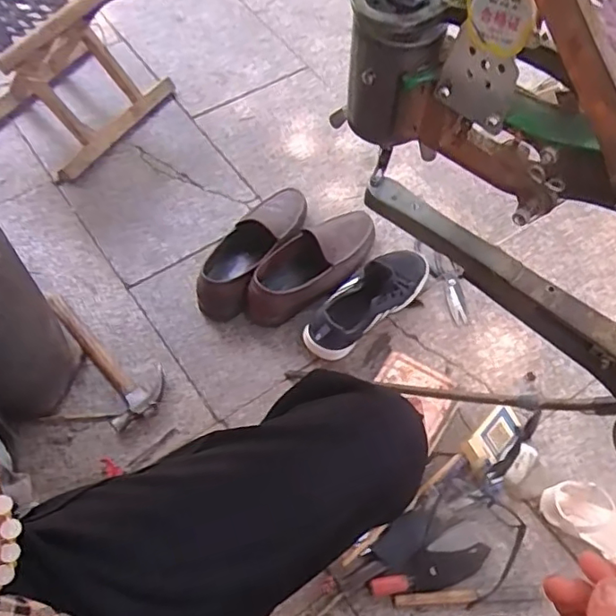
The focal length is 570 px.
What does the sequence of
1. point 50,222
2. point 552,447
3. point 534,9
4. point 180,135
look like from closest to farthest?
point 534,9
point 552,447
point 50,222
point 180,135

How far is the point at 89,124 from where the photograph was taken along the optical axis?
135.4 centimetres

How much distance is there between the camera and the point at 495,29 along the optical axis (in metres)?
0.31

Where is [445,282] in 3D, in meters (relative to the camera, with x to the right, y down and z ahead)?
(0.244, -0.043, 1.001)

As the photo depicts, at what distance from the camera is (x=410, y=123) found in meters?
0.38

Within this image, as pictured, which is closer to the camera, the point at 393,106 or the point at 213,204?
the point at 393,106

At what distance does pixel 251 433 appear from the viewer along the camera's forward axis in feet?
1.42

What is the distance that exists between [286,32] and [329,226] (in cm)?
72.5

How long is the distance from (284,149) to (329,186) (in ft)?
0.50

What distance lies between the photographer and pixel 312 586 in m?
0.74

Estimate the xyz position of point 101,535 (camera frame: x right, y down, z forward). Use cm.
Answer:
(-14.2, 15.8, 38.5)

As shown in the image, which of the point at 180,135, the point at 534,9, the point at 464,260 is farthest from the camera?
the point at 180,135

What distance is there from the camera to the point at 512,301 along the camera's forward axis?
444 mm

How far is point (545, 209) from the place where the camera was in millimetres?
348

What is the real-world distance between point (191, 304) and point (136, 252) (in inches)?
6.80

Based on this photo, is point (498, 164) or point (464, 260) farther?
point (464, 260)

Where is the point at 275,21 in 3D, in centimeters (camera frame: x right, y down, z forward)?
(-7.9, -72.2, 152.1)

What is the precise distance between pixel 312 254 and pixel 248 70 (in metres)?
0.67

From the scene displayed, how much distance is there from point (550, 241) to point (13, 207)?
3.382 feet

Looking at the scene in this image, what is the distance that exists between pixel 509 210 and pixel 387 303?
0.37 meters

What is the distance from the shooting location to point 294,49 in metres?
1.43

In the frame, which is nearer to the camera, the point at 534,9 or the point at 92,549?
the point at 534,9

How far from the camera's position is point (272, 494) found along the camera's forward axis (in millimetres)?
390
